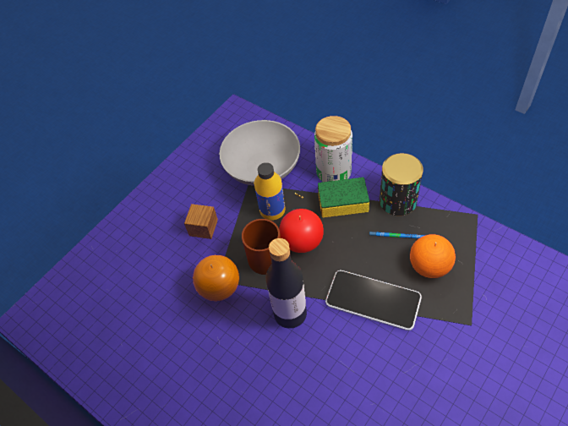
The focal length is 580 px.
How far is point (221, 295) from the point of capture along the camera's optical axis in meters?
1.02

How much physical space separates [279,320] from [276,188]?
0.25 meters

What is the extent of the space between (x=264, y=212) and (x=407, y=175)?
28.5cm

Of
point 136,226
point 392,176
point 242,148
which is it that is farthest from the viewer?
point 242,148

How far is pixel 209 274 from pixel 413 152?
152.8 centimetres

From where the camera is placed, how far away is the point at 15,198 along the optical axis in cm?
238.7

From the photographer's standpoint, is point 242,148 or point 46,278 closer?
point 46,278

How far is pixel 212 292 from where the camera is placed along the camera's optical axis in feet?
3.34

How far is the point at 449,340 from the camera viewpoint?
3.263 ft

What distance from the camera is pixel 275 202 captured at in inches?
43.96

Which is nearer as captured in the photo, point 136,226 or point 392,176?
point 392,176

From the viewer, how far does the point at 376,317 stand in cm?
101.8

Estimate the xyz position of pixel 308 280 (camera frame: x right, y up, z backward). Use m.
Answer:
(0.046, -0.125, -1.080)

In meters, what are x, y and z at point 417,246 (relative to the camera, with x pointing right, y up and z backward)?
(0.236, -0.059, -1.032)

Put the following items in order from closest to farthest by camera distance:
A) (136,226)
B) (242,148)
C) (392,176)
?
(392,176) → (136,226) → (242,148)

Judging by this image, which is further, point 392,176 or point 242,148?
point 242,148

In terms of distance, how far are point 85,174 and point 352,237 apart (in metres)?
1.64

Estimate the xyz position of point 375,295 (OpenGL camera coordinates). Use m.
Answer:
(0.165, -0.148, -1.042)

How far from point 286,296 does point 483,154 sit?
164.1 cm

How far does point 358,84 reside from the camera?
259.6 cm

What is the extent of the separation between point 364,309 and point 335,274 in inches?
3.42

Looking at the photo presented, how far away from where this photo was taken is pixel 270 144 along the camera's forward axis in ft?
4.15

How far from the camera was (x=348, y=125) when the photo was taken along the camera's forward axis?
111.0 cm
